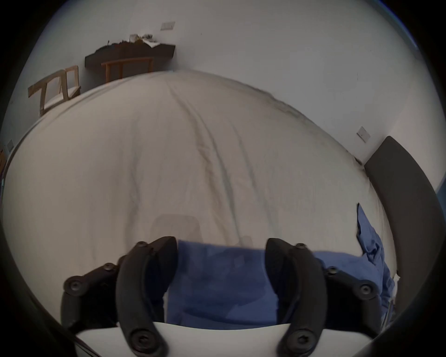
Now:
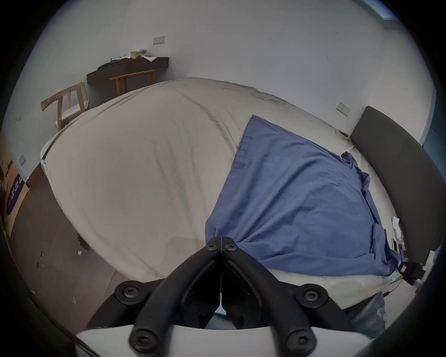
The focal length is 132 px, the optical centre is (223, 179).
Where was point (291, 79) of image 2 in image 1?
[314, 90]
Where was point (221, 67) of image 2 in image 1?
[234, 63]
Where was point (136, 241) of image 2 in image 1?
out of view
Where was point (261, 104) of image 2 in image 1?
[281, 117]
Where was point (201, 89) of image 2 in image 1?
[203, 86]
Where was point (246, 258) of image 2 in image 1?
on the gripper
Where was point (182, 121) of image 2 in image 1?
[138, 155]
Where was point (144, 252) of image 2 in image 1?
out of view
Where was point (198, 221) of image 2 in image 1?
out of view
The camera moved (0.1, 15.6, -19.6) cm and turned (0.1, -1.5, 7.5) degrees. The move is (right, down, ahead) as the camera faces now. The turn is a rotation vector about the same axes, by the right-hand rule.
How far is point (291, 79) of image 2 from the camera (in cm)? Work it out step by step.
Same point in image 1: (314, 90)
Lens distortion: too large to triangulate
Estimated depth ≈ 93.5 cm
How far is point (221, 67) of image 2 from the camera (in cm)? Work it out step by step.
Same point in image 1: (234, 63)
Lens distortion: too large to triangulate
Estimated depth ≈ 103.6 cm
